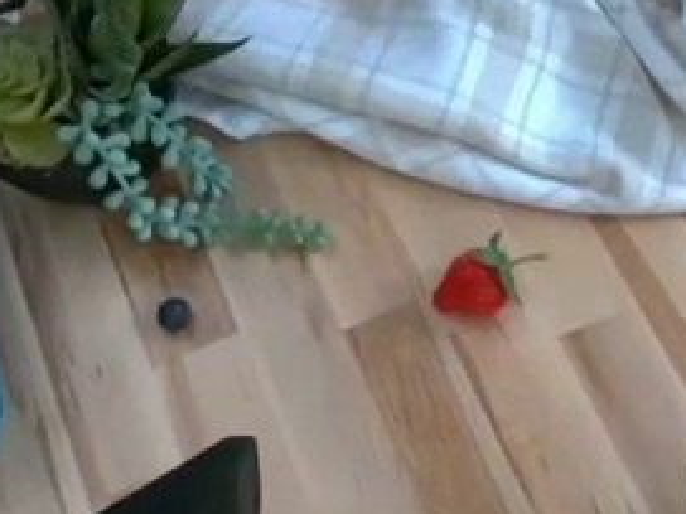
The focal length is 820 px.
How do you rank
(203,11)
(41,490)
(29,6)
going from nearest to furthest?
(41,490)
(29,6)
(203,11)

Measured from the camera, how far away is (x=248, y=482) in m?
0.10

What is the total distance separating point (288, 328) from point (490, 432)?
0.10m

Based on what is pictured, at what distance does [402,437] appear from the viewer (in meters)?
0.36

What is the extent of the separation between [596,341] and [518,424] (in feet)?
0.18

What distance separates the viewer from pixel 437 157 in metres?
0.41

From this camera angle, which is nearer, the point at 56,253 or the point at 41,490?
the point at 41,490

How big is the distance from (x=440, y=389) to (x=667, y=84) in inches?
7.51

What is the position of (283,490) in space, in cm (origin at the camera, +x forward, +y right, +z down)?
(35.5, -2.5, 10.3)

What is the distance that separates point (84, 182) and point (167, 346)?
0.268 feet

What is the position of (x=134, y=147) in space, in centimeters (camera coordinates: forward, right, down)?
(37.1, -9.0, -4.7)

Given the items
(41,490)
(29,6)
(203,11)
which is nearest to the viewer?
(41,490)

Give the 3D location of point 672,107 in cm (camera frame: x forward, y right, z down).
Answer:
(40.6, 16.6, -7.5)

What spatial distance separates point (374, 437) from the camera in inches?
14.27

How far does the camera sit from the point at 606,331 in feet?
1.24

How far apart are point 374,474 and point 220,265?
12.6 centimetres

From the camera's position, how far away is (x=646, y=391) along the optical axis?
0.36 meters

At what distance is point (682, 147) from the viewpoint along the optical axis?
40.2 cm

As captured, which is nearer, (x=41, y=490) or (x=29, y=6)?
(x=41, y=490)

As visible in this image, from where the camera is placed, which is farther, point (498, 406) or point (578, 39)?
point (578, 39)

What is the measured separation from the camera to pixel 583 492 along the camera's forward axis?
0.35 m

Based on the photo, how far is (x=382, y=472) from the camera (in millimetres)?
355

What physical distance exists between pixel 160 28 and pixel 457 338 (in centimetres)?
18.8
